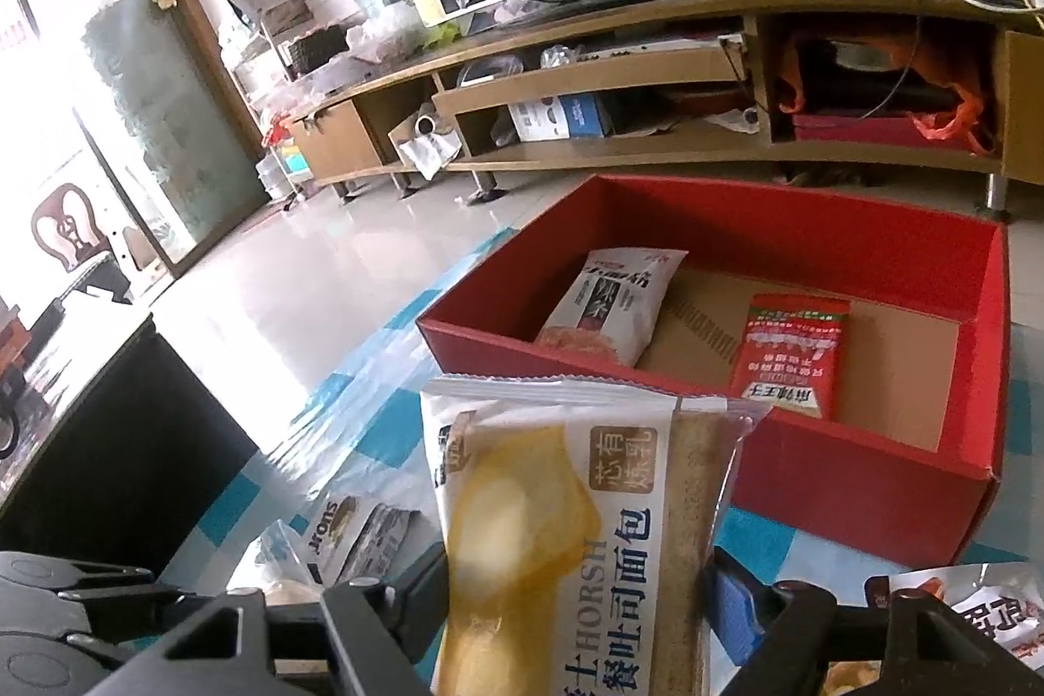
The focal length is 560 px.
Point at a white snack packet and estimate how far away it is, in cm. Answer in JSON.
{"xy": [604, 316], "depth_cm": 33.1}
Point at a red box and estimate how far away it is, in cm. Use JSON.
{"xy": [924, 279], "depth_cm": 27.6}
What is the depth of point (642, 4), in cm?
78.4
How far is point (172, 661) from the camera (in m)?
0.059
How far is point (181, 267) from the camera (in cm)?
216.3
